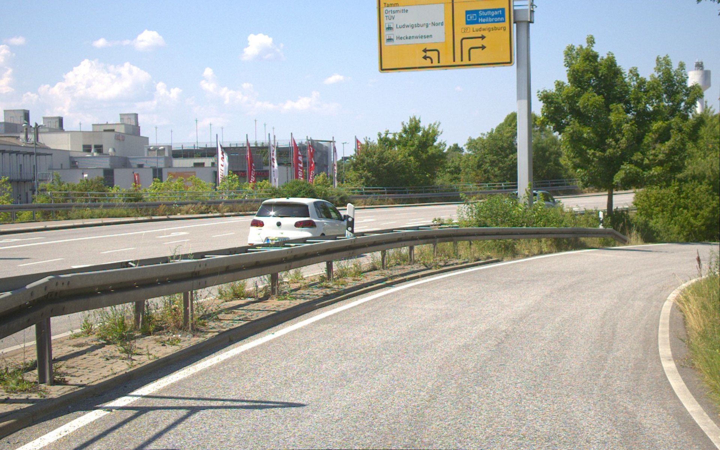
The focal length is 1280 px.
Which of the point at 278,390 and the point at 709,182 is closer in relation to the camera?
the point at 278,390

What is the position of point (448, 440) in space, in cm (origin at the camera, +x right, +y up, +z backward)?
(59, -143, -838)

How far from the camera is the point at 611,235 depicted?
42401 millimetres

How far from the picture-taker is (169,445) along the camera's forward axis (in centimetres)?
793

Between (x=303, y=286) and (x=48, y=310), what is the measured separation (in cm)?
1157

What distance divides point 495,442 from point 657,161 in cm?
4038

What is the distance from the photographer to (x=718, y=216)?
55.9m

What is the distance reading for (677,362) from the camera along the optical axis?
1283cm

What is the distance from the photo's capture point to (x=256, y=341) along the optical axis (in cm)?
1373

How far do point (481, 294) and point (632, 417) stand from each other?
455 inches

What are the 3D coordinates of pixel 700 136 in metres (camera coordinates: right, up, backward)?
(15.57, 3.78, -58.31)

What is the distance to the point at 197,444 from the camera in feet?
26.4

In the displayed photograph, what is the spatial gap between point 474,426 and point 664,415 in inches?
63.9

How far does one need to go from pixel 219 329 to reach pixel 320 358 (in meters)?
2.03

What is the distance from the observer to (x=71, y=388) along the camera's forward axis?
31.5 ft

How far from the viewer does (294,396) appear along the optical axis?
1007 cm

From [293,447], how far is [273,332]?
656cm

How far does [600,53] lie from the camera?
4881cm

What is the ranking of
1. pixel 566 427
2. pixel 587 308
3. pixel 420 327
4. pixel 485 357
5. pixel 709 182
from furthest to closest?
pixel 709 182
pixel 587 308
pixel 420 327
pixel 485 357
pixel 566 427

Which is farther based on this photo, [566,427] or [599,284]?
[599,284]

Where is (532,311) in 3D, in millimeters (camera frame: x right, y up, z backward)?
(2492, -1294, -18334)

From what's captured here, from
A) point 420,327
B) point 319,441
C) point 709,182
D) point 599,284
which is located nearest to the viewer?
point 319,441

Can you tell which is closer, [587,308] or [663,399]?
[663,399]
